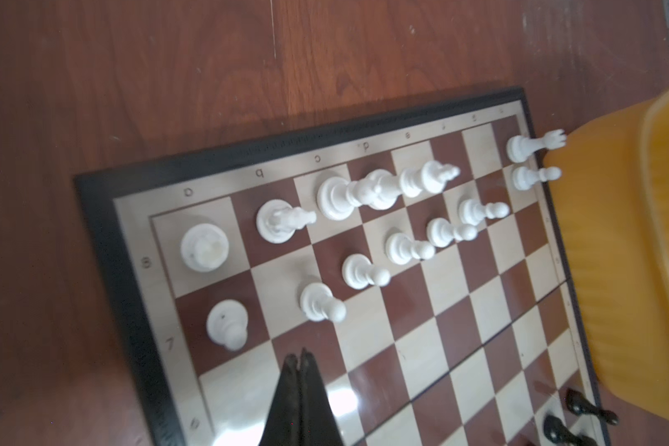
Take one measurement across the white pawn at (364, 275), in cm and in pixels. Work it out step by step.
Actual size ≈ 2.2 cm
Opposite edges: (343, 262), (381, 286)
Size in the image = √((381 - 343)² + (286 - 262)²) = 45 px
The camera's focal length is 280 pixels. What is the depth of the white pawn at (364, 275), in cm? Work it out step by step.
Distance = focal length · actual size / size in the image = 280 · 2.2 / 45 = 13.7 cm
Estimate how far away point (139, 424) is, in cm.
11.4
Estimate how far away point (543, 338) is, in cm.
20.7
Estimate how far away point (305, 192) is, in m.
0.137
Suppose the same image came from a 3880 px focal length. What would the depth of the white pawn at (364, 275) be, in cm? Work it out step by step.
Distance = focal length · actual size / size in the image = 3880 · 2.2 / 45 = 189.7 cm
